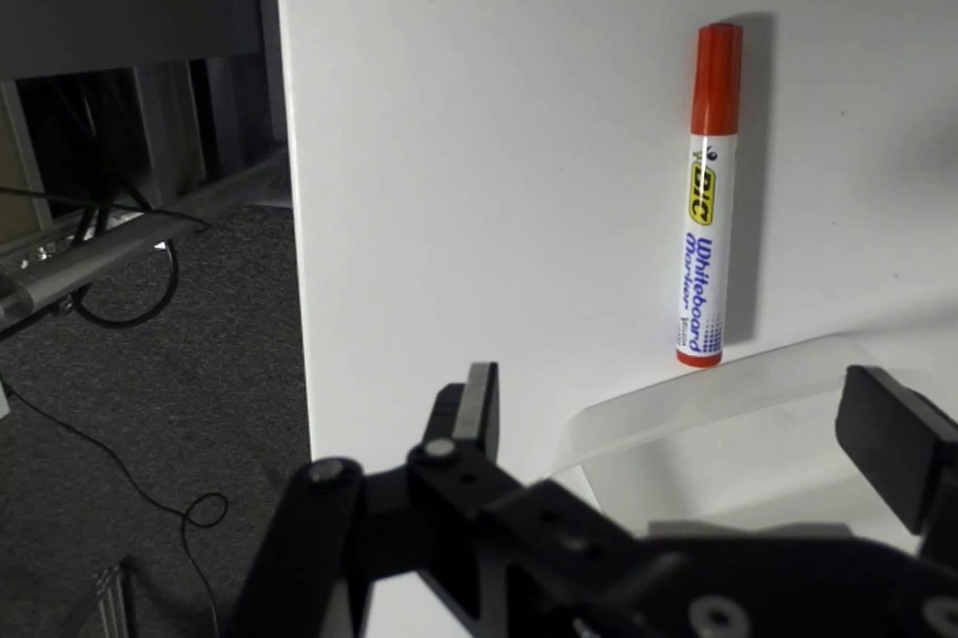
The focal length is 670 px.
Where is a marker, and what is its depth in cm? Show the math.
Pixel: (710, 195)
Edge pixels: (698, 367), (721, 22)
Apparent size = sqrt((721 - 698)^2 + (367 - 22)^2) = 346 px
Physical size ≈ 13.4 cm
Depth = focal length * physical size / apparent size = 670 * 13.4 / 346 = 25.9 cm
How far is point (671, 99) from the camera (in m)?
0.253
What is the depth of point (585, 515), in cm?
9.5
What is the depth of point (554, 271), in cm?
28.5
